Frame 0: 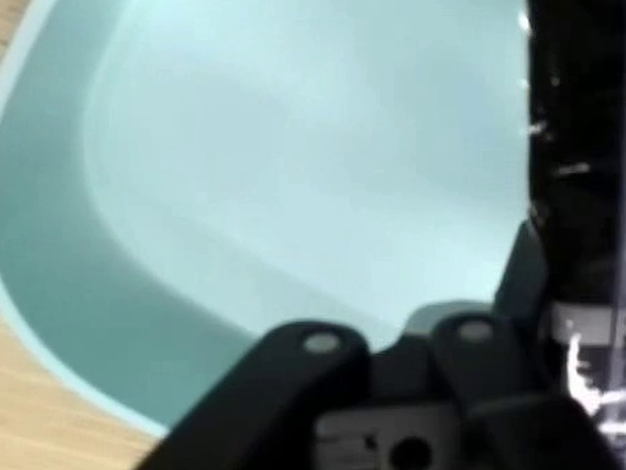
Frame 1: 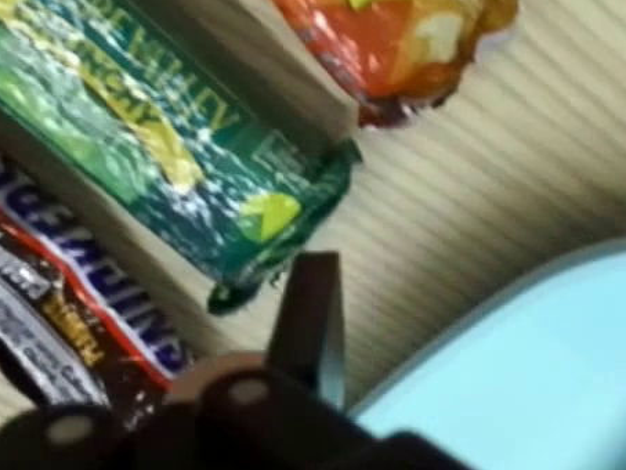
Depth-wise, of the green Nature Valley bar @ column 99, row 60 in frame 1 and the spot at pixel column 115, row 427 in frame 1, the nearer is the spot at pixel column 115, row 427 in frame 1.
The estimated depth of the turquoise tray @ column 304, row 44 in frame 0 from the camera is 20.9 centimeters.
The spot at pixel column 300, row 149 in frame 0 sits 22.4 centimeters from the camera.
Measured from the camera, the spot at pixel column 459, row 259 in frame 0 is 24.3 centimeters away.
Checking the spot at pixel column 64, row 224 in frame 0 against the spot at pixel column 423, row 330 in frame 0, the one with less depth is the spot at pixel column 423, row 330 in frame 0.
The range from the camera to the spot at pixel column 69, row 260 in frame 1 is 24.7 centimeters.
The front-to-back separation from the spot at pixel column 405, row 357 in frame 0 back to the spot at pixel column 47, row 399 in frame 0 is 14.0 centimeters.
